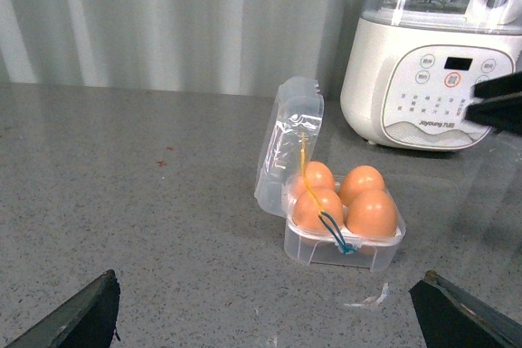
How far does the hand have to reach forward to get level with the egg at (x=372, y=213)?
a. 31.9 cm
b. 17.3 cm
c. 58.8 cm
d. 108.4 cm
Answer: b
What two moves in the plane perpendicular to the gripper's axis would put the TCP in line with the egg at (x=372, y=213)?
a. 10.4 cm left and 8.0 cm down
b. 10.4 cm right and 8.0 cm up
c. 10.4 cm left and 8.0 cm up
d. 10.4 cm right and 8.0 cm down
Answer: d
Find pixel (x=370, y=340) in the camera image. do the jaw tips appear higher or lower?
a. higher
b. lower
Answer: a
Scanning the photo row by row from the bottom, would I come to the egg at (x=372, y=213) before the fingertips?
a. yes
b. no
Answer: b
